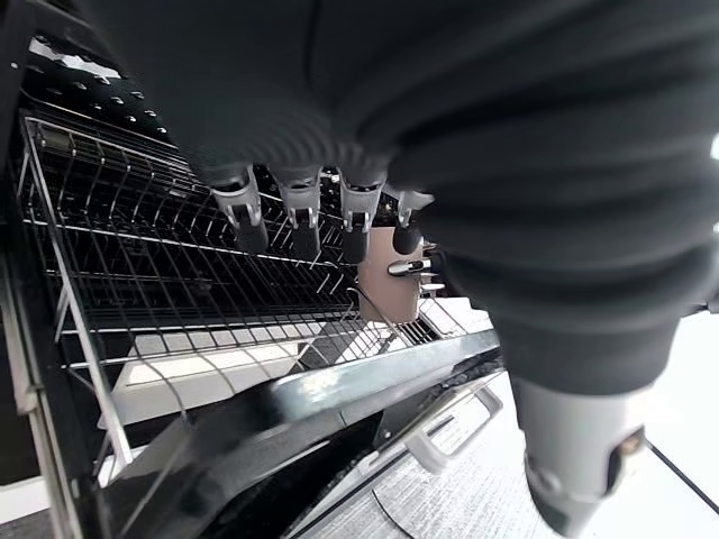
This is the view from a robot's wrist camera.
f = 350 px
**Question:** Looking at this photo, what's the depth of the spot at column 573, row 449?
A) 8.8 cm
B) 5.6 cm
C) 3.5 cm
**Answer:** A)

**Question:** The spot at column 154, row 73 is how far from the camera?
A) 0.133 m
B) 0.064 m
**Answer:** B)

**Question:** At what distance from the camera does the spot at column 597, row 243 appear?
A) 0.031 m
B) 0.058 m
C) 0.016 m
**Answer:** B)

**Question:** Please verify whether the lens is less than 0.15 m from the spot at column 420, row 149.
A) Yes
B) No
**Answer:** A)

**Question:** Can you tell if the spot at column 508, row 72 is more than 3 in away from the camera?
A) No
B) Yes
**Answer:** A)

